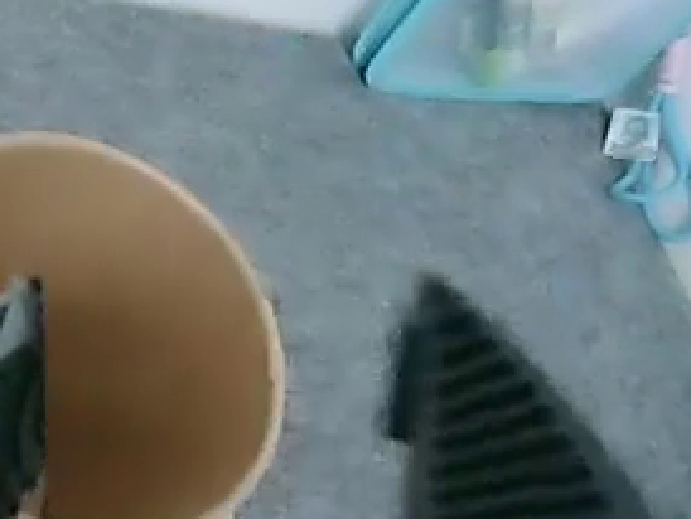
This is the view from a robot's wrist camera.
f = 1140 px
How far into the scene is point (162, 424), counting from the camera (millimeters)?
245 mm.
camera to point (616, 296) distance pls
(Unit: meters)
0.644 m.
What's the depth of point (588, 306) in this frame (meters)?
0.625 m.
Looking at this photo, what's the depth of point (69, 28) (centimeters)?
48.7 cm.
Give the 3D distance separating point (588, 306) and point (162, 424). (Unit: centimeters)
41.3 cm.
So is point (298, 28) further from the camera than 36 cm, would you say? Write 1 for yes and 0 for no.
1
